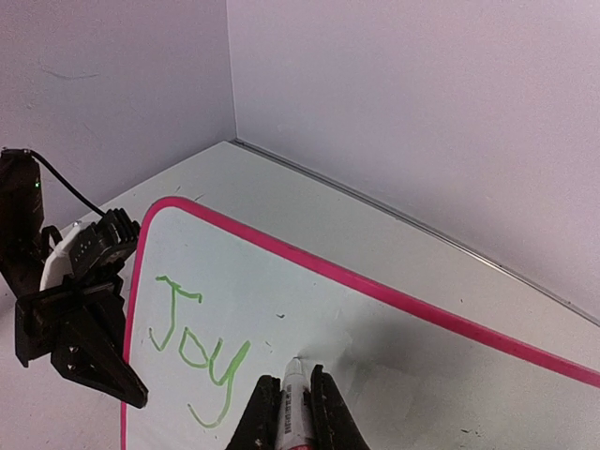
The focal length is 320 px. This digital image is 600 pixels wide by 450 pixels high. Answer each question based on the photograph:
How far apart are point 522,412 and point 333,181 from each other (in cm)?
59.0

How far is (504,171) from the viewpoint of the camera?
0.41 m

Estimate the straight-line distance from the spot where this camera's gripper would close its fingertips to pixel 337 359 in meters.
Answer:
0.05

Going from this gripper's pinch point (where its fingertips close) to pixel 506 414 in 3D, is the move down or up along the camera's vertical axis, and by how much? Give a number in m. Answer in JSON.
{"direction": "down", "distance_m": 0.034}

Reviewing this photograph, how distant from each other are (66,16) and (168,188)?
400mm

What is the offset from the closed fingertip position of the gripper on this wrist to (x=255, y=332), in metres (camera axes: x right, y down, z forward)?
(-0.020, -0.001, 0.057)

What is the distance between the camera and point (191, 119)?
717mm

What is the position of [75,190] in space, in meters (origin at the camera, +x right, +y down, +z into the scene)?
(-0.439, -0.075, 0.553)

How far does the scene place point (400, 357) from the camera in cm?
12.6

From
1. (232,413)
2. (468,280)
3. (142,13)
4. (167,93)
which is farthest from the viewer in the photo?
(167,93)

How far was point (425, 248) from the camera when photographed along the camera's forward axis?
0.50 meters

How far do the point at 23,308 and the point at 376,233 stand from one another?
48.7cm

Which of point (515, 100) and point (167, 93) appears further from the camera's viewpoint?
point (167, 93)

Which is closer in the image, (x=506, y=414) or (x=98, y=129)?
(x=506, y=414)

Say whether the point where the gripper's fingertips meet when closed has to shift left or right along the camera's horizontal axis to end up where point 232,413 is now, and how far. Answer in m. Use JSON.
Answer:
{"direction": "left", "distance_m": 0.036}

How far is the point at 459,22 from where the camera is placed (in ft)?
1.15

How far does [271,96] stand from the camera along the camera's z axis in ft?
2.24

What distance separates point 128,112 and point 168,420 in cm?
59.7

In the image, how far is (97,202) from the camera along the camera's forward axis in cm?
61.0

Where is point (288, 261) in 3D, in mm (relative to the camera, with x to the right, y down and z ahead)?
(-2, 15, 141)

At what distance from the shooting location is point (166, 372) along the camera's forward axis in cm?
17.8

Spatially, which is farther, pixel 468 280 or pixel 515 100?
pixel 468 280

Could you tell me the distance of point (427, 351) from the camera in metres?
0.12

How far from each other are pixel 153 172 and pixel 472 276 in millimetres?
685

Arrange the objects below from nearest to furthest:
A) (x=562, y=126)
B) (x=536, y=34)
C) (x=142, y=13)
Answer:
(x=536, y=34) < (x=562, y=126) < (x=142, y=13)

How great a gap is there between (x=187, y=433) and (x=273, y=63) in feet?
2.17

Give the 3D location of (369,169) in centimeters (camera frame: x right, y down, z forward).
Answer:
(14.9, -11.2, 60.3)
